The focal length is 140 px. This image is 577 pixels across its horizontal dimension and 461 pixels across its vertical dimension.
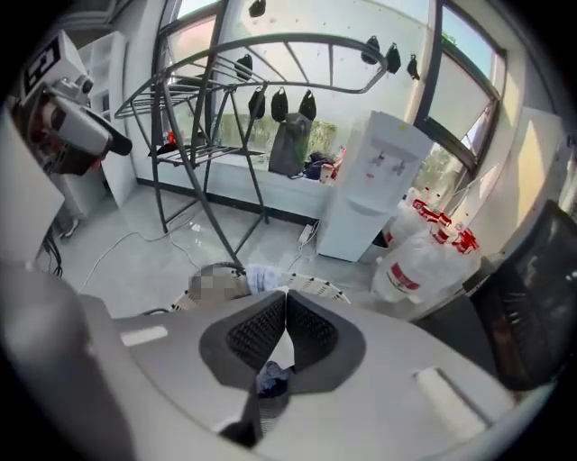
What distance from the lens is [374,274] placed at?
0.806m

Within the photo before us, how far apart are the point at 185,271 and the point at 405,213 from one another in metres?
1.421

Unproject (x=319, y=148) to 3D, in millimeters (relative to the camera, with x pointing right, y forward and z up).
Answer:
(270, 1112, 706)

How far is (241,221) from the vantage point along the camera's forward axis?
3.412ft

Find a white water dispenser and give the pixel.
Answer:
(370,185)

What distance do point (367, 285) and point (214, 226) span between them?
94.1cm

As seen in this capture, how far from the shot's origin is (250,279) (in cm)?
29.9

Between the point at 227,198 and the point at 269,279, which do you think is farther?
the point at 227,198

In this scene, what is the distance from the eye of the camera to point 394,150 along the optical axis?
432 millimetres

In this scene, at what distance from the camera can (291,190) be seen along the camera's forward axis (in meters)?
0.947

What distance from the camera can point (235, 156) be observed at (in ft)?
3.461

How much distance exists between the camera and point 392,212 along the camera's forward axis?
60.0 centimetres

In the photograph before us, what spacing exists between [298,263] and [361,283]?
0.422 metres

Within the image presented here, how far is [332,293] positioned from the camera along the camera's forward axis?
31.9 cm

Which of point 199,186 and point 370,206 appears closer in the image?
point 199,186

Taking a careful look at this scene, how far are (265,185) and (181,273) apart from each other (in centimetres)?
79.2

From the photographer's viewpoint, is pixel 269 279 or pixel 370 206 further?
pixel 370 206

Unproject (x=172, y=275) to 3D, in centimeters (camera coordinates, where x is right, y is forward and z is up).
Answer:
(-67.3, 61.6, -28.6)
